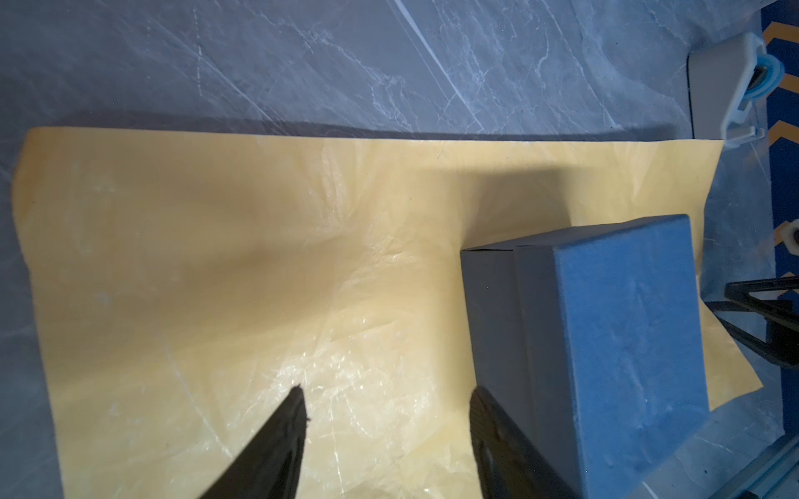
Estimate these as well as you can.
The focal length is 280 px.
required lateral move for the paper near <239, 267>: Left
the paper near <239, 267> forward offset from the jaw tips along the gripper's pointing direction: 6.1 cm
